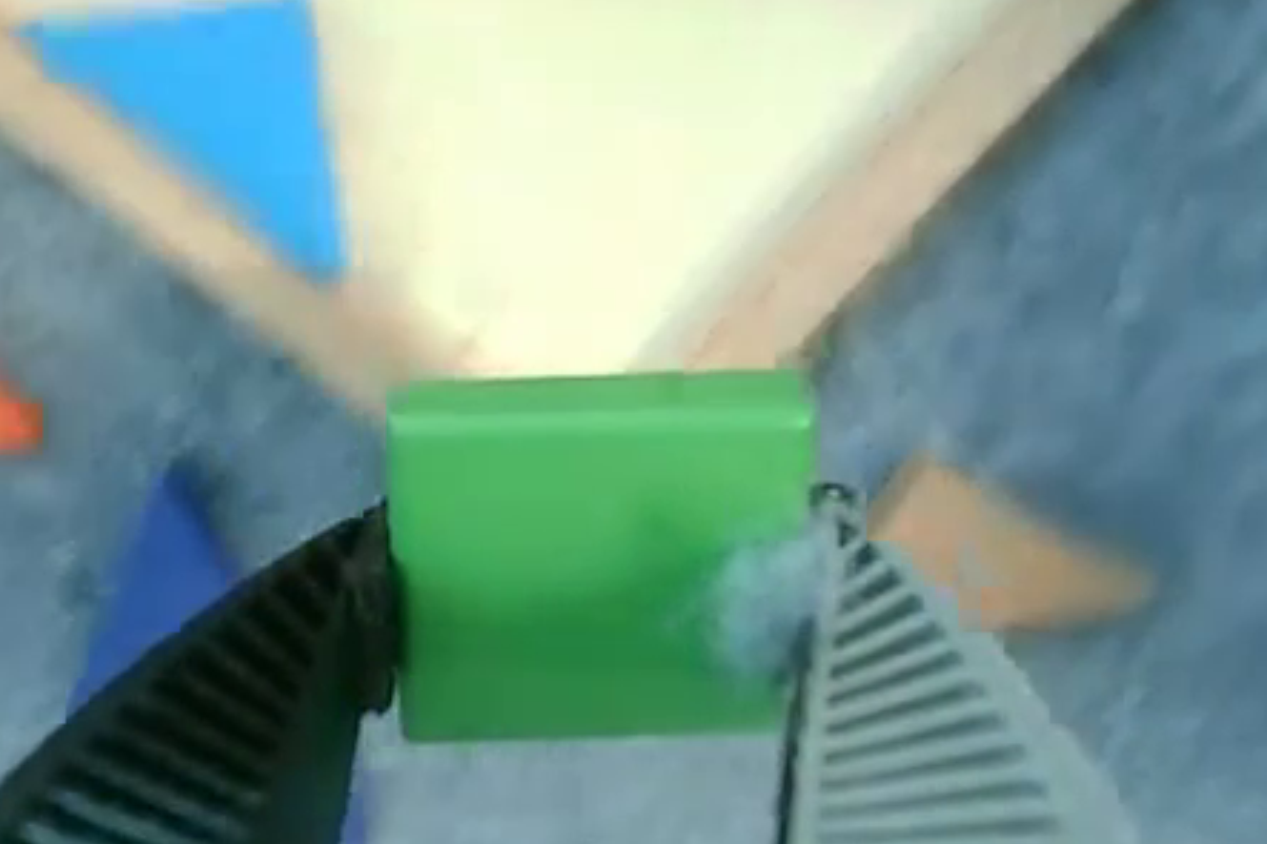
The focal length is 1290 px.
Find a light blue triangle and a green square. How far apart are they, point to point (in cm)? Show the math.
Light blue triangle: at (215, 84), depth ≈ 15.3 cm
Green square: at (573, 513), depth ≈ 11.8 cm
Difference in the image plane ≈ 6.1 cm
Depth difference = 15.3 - 11.8 = 3.5 cm
Distance = sqrt(difference in the image plane^2 + depth difference^2) = sqrt(6.1^2 + 3.5^2) = 7.0 cm
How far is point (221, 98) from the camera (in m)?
0.154
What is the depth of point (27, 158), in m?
0.167
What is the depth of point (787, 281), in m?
0.153
